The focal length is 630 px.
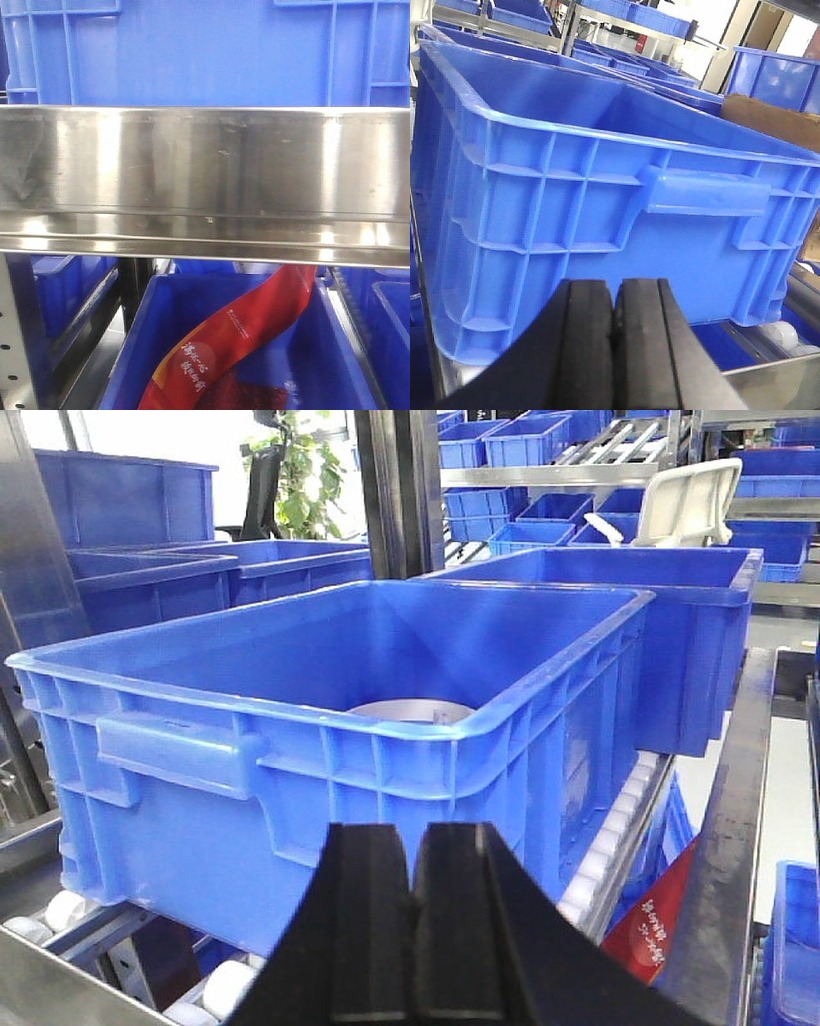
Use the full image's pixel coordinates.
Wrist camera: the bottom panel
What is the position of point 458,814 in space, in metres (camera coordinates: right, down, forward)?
(0.022, 0.049, 0.272)

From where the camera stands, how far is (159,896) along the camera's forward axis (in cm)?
39.0

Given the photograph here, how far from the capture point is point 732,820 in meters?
0.479

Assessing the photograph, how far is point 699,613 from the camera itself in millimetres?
587

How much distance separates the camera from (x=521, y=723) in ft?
1.005

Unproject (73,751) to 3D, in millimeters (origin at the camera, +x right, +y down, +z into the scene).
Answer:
(-203, 31, 389)

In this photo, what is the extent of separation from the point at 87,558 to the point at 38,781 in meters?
0.518

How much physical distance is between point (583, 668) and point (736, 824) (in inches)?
7.38

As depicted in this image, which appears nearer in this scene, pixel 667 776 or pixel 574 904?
pixel 574 904

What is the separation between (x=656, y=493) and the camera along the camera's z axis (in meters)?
2.063

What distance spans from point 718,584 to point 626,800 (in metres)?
0.536

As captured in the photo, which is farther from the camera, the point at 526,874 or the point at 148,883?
the point at 148,883

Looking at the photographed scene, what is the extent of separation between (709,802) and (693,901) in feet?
0.457

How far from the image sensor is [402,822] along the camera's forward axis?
11.03 inches

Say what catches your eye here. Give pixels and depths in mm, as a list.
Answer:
- blue bin (386, 667): 734 mm

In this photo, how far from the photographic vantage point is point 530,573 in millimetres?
1027

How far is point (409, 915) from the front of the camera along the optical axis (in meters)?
0.093

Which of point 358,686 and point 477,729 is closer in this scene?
point 477,729
